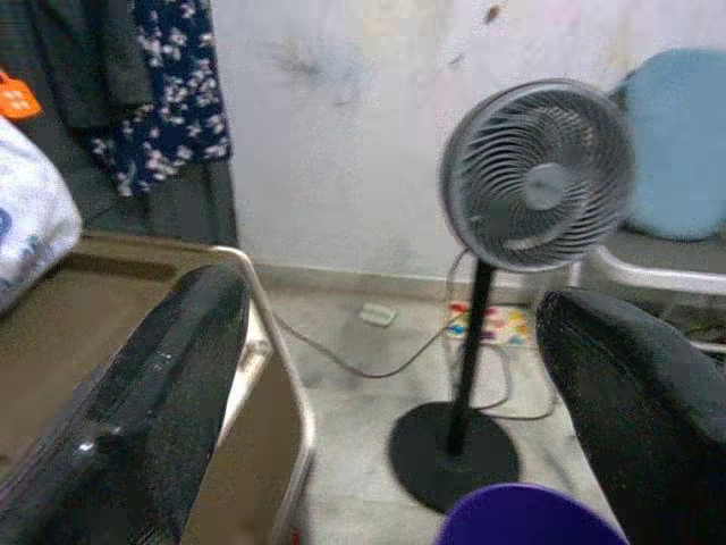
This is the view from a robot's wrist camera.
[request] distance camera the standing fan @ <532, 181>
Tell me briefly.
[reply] 0.602 metres or so.
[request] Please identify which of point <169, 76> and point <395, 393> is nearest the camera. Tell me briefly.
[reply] Point <169, 76>, by the look of it.
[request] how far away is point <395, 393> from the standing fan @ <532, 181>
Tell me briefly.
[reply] Straight line: 0.687 metres.
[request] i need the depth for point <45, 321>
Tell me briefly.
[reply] 0.299 metres, roughly.
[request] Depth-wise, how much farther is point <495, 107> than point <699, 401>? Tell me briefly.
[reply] Roughly 0.516 metres.
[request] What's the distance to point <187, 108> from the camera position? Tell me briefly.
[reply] Roughly 1.013 metres.
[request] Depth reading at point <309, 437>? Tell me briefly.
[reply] 0.421 metres, roughly.
